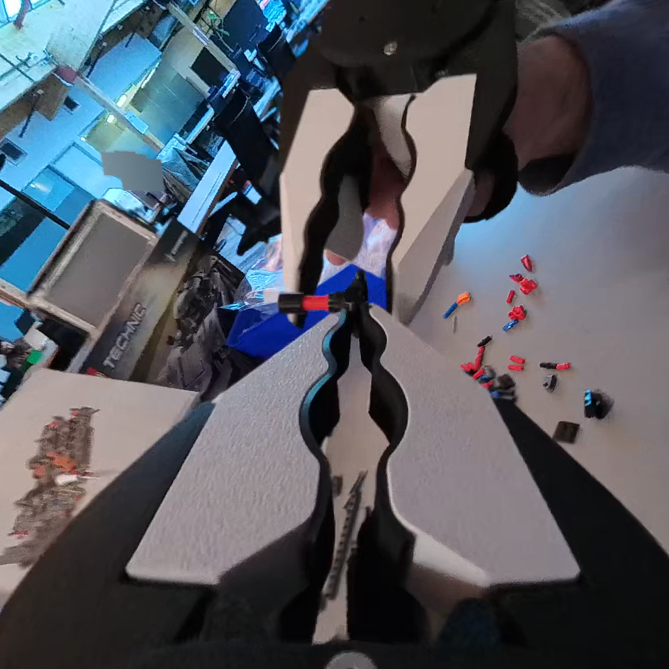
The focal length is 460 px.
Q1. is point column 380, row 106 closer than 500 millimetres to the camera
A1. Yes

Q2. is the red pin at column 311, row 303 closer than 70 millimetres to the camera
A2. No

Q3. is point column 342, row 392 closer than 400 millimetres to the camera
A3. No

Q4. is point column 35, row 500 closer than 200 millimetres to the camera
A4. No

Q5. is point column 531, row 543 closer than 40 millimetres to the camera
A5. No

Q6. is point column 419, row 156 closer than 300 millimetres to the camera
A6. Yes

